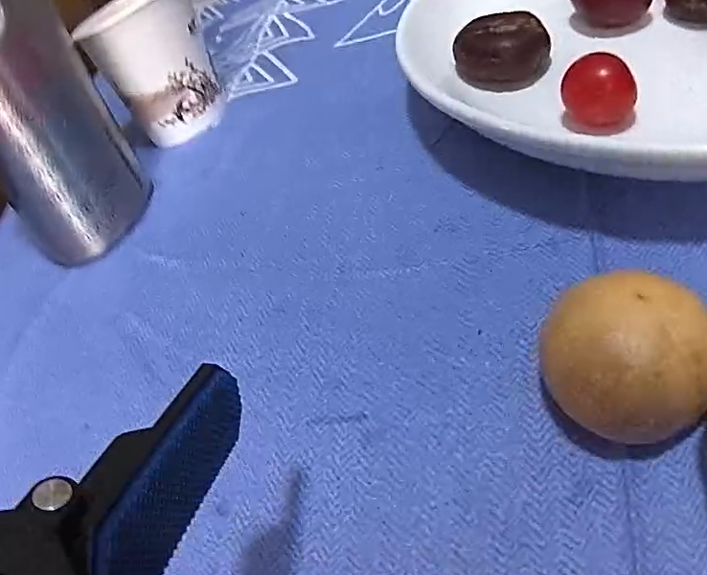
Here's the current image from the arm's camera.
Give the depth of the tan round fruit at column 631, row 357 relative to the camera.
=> Around 112 millimetres.
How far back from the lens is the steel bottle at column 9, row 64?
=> 213 millimetres.
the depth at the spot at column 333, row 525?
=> The camera is 149 millimetres from the spot at column 333, row 525.
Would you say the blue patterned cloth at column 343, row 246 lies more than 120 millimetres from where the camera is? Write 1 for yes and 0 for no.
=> 1
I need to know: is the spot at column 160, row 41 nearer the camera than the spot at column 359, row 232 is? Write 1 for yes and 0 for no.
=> 0
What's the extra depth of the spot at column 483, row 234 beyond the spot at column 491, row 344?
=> Estimated 28 millimetres.
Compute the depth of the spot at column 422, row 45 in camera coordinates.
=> Somewhere near 242 millimetres.
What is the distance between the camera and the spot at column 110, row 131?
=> Maybe 270 millimetres.
